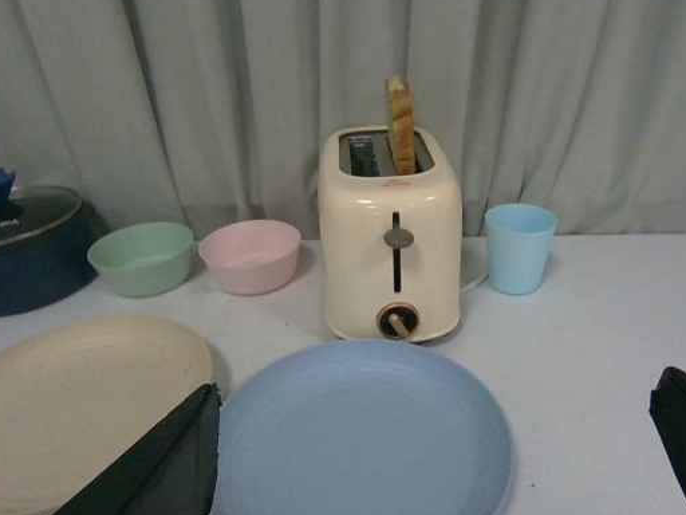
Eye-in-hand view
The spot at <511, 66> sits 23.0 inches from the camera.
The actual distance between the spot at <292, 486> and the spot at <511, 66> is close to 19.0 inches.
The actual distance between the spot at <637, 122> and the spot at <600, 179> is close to 3.0 inches.
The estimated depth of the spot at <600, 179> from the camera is 25.4 inches.
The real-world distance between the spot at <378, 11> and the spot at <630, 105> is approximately 12.2 inches.
